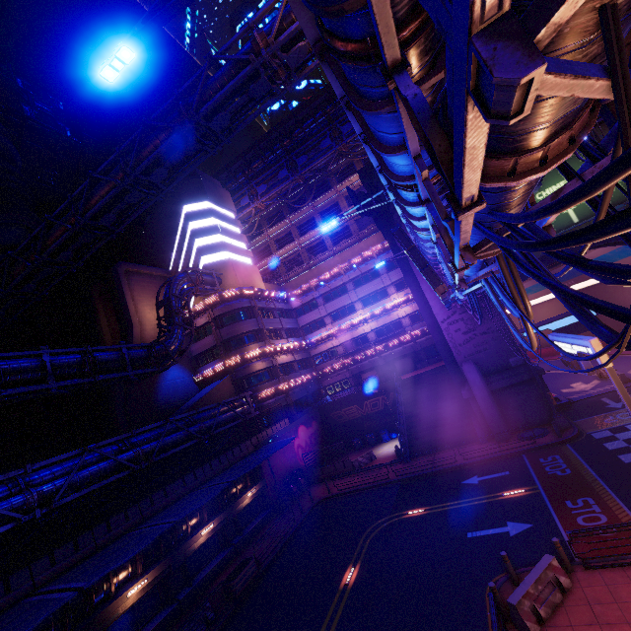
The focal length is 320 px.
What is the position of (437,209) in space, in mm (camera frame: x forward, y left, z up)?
(6406, -2472, 2152)

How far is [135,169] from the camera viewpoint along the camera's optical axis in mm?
17641

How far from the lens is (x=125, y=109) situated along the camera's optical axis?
56.3 meters

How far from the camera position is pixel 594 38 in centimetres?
213

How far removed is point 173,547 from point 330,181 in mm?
52008

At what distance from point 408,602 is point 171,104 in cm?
2590

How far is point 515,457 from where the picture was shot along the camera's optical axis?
68.8ft

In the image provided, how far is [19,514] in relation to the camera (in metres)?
13.0

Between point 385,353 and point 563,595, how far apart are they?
3236cm

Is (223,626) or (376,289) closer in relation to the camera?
(223,626)

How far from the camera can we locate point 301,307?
47.5 m

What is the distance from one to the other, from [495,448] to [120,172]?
30.2 meters

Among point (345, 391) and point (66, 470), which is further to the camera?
point (345, 391)

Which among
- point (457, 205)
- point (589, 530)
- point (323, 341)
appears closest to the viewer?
point (457, 205)

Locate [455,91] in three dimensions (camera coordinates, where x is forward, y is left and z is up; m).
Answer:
(2.12, -0.94, 1.50)

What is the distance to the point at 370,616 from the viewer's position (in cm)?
1288

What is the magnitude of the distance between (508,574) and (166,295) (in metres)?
31.2

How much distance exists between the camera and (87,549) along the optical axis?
1557 centimetres

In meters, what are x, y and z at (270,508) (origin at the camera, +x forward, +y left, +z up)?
(27.33, 3.89, -16.70)

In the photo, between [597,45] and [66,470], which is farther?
[66,470]

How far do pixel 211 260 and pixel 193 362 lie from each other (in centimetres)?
1286

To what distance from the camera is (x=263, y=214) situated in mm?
58750

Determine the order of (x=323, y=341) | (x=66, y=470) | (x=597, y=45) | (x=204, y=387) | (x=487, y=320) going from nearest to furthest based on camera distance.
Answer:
(x=597, y=45) → (x=66, y=470) → (x=487, y=320) → (x=204, y=387) → (x=323, y=341)
